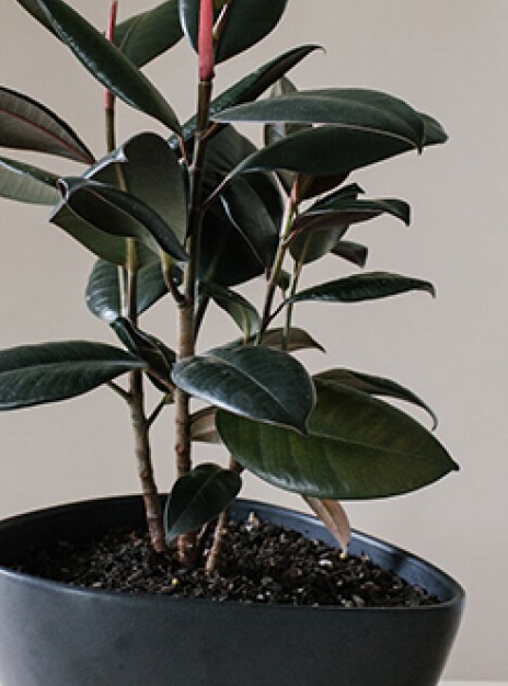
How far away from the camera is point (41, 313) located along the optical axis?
2235mm

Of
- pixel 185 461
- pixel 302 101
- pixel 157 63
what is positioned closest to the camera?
pixel 302 101

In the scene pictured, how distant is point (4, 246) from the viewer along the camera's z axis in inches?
87.7

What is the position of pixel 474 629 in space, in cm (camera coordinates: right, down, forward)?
(44, 57, 235)

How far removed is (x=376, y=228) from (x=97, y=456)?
70 cm

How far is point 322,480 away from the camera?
607 millimetres

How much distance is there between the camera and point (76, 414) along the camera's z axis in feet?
7.45

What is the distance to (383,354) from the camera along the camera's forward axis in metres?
2.31

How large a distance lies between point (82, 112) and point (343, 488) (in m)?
1.73

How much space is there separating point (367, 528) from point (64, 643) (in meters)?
1.72

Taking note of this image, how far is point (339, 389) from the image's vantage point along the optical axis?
2.15 feet

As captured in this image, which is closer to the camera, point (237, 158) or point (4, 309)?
point (237, 158)

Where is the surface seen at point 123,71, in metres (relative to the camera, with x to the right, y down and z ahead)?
(-0.07, -0.14, 0.62)

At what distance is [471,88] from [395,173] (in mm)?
219

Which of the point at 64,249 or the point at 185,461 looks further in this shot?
the point at 64,249

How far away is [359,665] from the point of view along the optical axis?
24.6 inches

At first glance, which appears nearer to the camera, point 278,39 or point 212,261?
point 212,261

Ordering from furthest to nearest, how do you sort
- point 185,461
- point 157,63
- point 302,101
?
point 157,63 → point 185,461 → point 302,101

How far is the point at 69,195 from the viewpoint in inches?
22.3

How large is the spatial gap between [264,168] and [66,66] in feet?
5.49

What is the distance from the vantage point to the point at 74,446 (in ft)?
7.42

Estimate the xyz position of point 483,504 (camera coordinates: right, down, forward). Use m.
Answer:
(0.45, 0.32, 2.33)

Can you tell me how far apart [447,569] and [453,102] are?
902 millimetres
